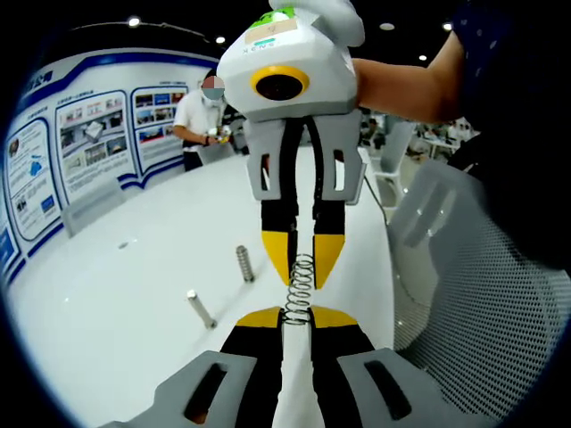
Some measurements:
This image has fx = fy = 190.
1. Say how far point 296,351 is from point 333,88.
A: 22 cm B: 31 cm C: 44 cm D: 62 cm
A
2. Is point 309,159 more in the foreground than point 425,198?
A: Yes B: No
B
3. How far off is point 333,88 from whoever took this picture?
A: 8 cm B: 14 cm
A
4. Given point 296,351 and point 268,237, return the one closer to the camera.
A: point 296,351 B: point 268,237
B
5. What's the z-distance of point 363,299 from the camera?
A: 7 cm B: 12 cm C: 38 cm D: 21 cm
D
6. Where along the depth axis is point 323,154, counting from the camera?
A: 6 cm B: 12 cm
B
7. Compute the norm of the vector from point 425,198 to point 268,237.
A: 12 cm B: 43 cm C: 18 cm D: 28 cm
D
8. Estimate the distance that separates point 309,159 and point 363,299.
A: 94 cm B: 50 cm
A
